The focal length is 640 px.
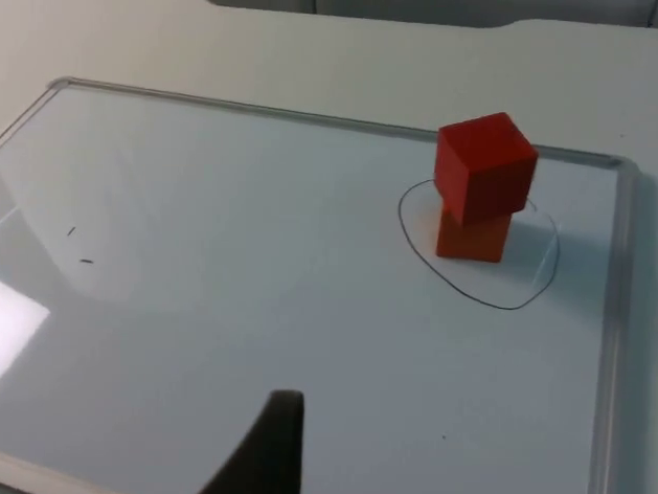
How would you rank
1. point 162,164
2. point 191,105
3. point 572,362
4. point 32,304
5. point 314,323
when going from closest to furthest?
point 572,362
point 314,323
point 32,304
point 162,164
point 191,105

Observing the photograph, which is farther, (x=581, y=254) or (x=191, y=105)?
(x=191, y=105)

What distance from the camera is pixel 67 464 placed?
401 millimetres

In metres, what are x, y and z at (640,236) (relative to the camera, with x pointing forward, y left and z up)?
(0.501, -0.242, 0.008)

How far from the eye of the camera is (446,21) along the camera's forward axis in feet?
2.632

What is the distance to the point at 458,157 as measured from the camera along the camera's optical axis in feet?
1.361

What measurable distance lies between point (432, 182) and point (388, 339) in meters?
0.168

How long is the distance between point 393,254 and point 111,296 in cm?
22.0

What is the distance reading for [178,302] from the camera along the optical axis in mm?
482

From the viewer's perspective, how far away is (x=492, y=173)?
16.08 inches

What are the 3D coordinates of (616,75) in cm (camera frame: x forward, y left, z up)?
(65.0, -28.8, 17.1)

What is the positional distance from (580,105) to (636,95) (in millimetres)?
56

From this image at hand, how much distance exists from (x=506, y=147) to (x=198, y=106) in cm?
35.5

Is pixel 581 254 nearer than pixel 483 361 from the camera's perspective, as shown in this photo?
No

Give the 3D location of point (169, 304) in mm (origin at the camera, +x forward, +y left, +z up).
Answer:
(481, 120, -43)

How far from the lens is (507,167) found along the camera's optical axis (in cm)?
40.9

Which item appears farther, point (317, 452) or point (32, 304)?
point (32, 304)

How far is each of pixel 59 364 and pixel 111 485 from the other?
0.344 feet

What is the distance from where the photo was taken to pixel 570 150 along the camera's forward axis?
0.563 m

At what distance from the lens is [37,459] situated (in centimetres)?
40.5

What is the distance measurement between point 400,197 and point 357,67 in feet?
0.713

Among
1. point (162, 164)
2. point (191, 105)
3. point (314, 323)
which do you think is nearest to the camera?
point (314, 323)

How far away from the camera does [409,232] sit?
1.682 feet
